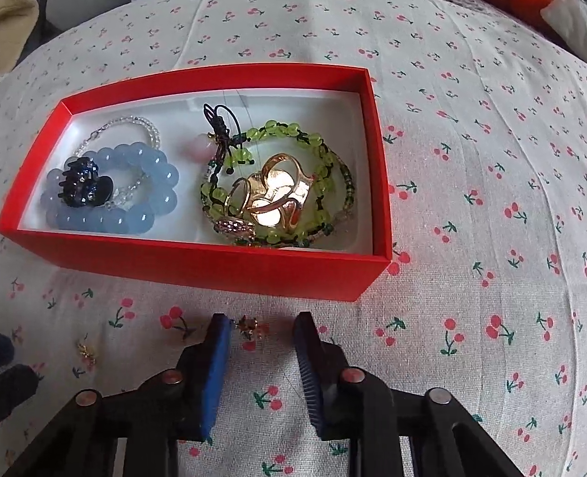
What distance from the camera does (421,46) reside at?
0.722 ft

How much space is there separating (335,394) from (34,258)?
0.630ft

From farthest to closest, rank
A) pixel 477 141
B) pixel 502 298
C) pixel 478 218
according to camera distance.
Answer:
1. pixel 477 141
2. pixel 478 218
3. pixel 502 298

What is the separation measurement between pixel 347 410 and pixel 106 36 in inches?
16.99

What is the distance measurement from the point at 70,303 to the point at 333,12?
330mm

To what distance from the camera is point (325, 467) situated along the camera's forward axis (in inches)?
3.45

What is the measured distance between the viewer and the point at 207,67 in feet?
0.381

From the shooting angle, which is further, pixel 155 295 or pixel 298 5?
pixel 298 5

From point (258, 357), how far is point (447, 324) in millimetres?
86

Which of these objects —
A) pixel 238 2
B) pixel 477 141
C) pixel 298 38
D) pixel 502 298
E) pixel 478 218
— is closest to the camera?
pixel 502 298

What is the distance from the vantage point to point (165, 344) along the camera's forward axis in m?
0.116

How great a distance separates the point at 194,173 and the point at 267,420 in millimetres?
107

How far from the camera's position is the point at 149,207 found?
10.7 cm

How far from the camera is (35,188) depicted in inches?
4.36

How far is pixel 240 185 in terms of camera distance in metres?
0.103

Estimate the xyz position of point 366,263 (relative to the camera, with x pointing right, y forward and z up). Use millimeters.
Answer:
(21, 80, -7)

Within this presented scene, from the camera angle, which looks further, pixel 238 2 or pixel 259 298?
pixel 238 2

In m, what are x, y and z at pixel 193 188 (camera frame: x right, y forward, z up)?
(-0.041, 0.114, 0.021)

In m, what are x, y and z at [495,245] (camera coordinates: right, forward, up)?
(0.112, 0.133, -0.003)

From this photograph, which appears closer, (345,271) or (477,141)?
(345,271)

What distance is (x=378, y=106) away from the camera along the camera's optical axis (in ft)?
0.565

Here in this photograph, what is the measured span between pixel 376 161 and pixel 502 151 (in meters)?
0.146

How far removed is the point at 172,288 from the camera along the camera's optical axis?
0.130m
